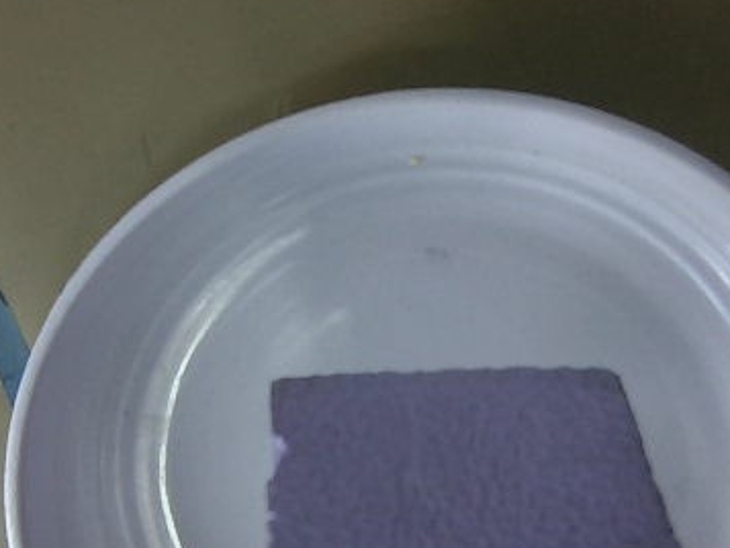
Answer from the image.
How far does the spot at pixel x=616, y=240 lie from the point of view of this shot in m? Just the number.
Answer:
0.210
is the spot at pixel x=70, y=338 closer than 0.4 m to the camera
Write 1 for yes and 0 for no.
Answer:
1
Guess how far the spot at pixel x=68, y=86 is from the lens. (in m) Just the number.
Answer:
0.215
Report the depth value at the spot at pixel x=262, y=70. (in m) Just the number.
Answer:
0.211
